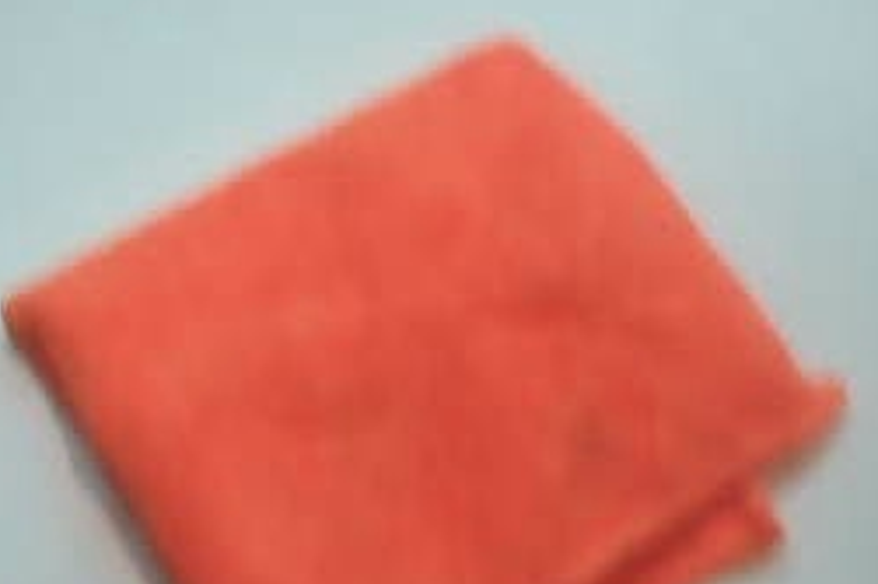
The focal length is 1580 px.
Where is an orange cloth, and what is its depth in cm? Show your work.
Location: (435, 396)
Opposite edges: (153, 560), (712, 241)
Size in the image = √((712 − 153)² + (560 − 241)²) = 644 px
Physical size ≈ 15.7 cm
Distance = focal length × physical size ÷ size in the image = 1580 × 15.7 ÷ 644 = 38.5 cm
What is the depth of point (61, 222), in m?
0.430
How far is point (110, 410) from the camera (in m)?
0.373
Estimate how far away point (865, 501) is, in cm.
37.6
